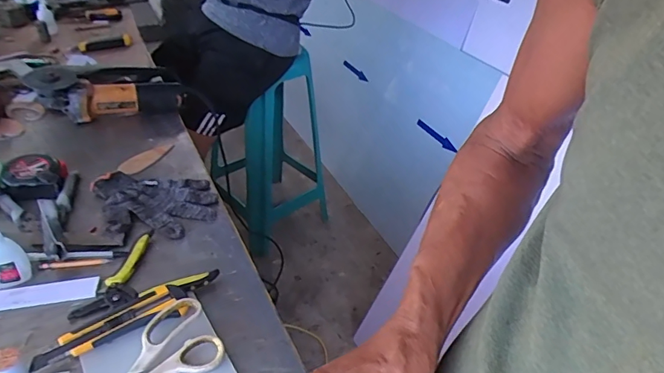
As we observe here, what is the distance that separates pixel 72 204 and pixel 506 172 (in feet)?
2.049

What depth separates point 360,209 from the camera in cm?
196.4

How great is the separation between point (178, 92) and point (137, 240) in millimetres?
446

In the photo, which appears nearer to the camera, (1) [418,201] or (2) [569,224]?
(2) [569,224]

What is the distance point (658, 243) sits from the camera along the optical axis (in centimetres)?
18.3

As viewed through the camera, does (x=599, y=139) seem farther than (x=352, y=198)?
No

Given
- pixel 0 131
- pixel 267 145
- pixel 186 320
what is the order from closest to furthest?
1. pixel 186 320
2. pixel 0 131
3. pixel 267 145

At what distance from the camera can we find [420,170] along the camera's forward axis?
2022 mm

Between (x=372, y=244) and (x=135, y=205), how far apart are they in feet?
4.016

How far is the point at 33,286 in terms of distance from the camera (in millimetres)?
574

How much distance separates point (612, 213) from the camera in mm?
205

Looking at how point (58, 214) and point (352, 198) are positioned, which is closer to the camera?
point (58, 214)

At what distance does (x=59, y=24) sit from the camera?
118.9 centimetres

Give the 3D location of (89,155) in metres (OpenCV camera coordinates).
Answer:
(-0.450, -0.058, 0.857)

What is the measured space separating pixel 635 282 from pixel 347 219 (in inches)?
67.52

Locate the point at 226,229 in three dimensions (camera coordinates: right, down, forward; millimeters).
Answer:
(-159, 64, 698)

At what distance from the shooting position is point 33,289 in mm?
570

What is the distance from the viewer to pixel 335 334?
144.2 cm

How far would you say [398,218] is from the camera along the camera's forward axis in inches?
78.52

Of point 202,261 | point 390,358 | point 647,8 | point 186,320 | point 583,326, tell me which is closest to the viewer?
point 647,8

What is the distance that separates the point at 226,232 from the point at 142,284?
0.145 metres

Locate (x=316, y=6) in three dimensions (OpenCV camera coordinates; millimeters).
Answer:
(-48, -537, 1378)

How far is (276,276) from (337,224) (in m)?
0.387
